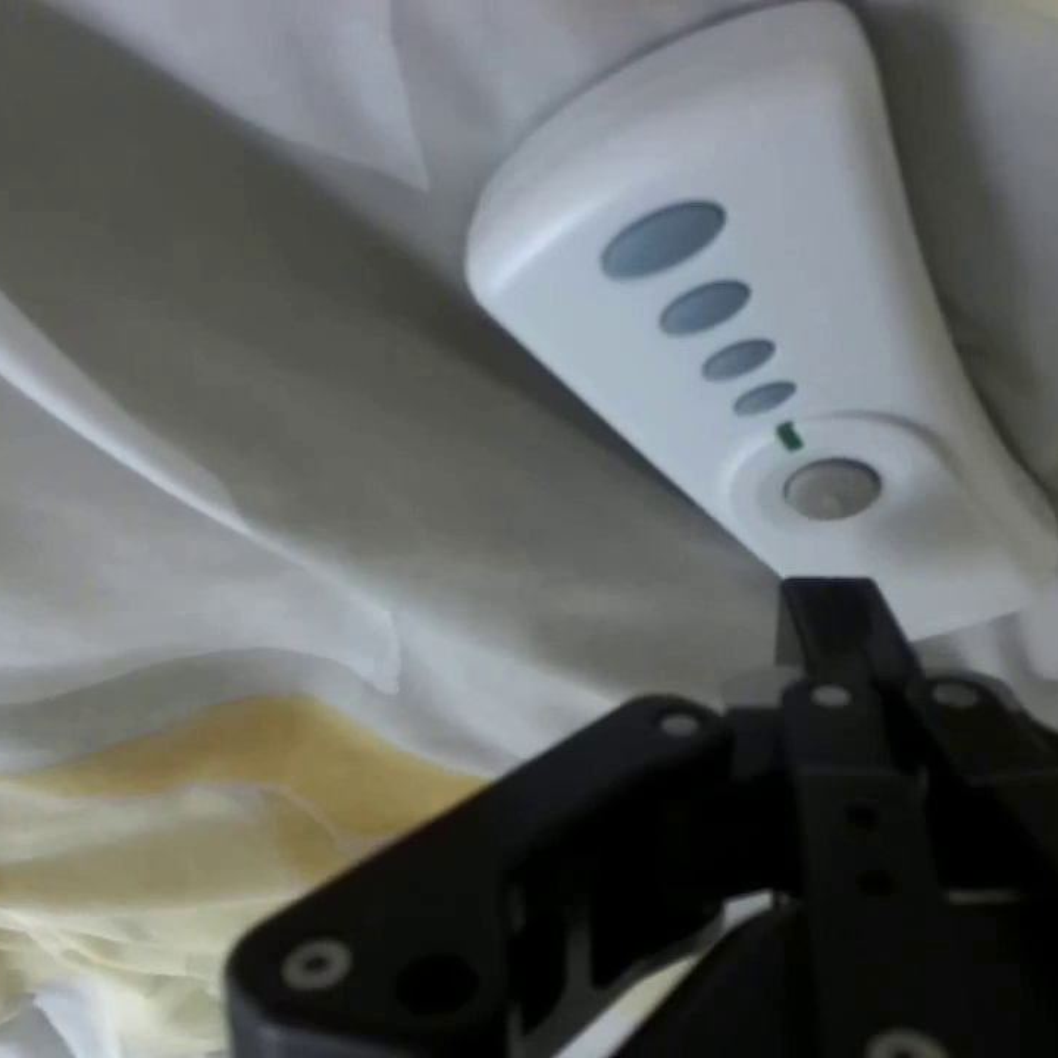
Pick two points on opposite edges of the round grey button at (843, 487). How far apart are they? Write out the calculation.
True size ≈ 1.5 cm
Edge pixels: (784, 499), (879, 480)
Size in pixels = √((879 - 784)² + (499 - 480)²) = 97 px
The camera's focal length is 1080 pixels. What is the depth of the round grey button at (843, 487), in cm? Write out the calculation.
Depth = focal length × true size / size in pixels = 1080 × 1.5 / 97 = 16.7 cm
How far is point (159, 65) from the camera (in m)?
0.144
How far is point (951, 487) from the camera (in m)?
0.173
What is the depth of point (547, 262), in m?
0.143
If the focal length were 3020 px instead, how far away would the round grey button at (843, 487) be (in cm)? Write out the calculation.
Depth = focal length × true size / size in pixels = 3020 × 1.5 / 97 = 46.7 cm
